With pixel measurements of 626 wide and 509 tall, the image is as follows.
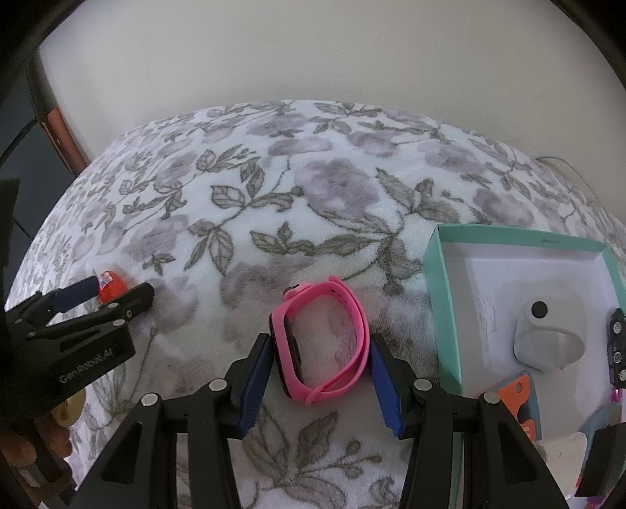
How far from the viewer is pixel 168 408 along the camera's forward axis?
62 mm

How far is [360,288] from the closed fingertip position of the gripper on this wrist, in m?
0.04

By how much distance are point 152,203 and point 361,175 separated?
21.7cm

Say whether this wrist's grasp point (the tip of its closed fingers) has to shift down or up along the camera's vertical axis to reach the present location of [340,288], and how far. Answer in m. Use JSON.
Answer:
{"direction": "up", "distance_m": 0.030}

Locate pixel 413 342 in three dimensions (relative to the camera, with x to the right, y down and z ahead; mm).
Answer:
(52, 36, 120)

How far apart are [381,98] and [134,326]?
39.6 centimetres

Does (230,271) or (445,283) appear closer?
(445,283)

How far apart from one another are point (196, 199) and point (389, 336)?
0.20 metres

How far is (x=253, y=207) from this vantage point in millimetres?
179

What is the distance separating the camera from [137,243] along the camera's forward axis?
0.18 metres

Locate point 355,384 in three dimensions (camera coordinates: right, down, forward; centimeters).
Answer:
(1.9, 5.5, 11.2)

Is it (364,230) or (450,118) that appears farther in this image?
(450,118)

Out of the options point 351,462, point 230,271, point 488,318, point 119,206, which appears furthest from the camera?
point 119,206

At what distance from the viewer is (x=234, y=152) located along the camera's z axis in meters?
0.23

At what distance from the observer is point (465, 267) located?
134 millimetres

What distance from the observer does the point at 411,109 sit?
0.875 feet

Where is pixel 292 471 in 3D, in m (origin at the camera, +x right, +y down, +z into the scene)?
(-0.012, 0.099, 0.091)

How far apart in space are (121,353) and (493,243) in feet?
0.74

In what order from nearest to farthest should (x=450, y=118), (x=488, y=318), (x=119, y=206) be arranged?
(x=488, y=318), (x=119, y=206), (x=450, y=118)

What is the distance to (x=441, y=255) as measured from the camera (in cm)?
10.8

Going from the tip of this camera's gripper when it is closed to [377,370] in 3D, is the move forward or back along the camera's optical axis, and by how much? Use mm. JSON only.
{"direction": "back", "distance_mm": 32}

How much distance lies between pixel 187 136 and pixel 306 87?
0.20 metres

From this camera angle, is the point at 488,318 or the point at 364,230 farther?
the point at 364,230

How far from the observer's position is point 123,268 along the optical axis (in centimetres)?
16.6

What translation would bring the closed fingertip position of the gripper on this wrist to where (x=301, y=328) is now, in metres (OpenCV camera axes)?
(-0.010, -0.008, 0.001)

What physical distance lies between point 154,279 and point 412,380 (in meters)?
0.18

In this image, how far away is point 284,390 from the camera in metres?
0.11
